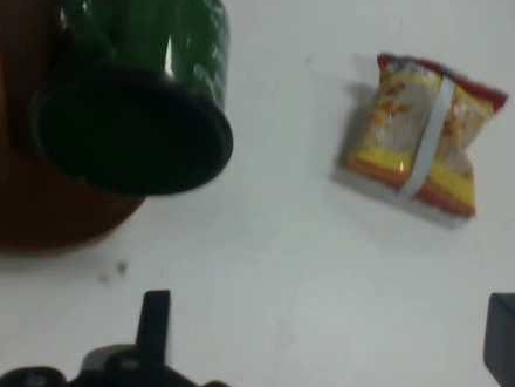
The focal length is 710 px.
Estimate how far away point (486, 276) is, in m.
0.438
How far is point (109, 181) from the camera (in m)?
0.349
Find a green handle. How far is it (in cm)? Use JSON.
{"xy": [77, 2], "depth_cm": 27.6}
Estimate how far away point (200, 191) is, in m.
0.422
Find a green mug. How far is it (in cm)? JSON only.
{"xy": [131, 122], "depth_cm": 34.9}
